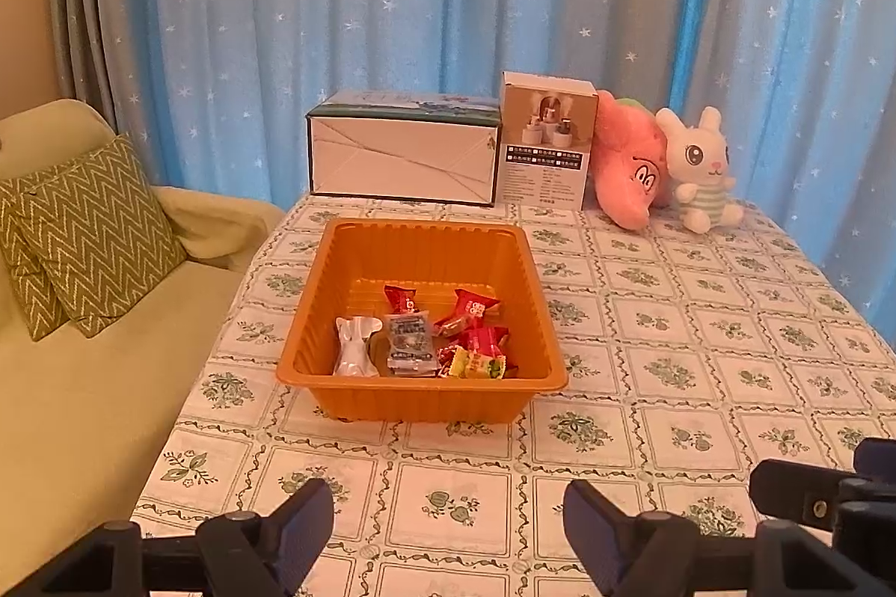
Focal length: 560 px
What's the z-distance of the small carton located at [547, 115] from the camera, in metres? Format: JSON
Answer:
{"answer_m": 0.735}
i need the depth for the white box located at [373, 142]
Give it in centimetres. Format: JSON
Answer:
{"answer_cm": 75.5}
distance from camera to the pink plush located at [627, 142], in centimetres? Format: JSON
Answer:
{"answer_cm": 76.7}
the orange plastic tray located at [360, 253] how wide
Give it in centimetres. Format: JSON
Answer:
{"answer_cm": 21.5}
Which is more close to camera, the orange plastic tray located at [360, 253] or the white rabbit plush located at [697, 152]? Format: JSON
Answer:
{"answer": "orange plastic tray"}
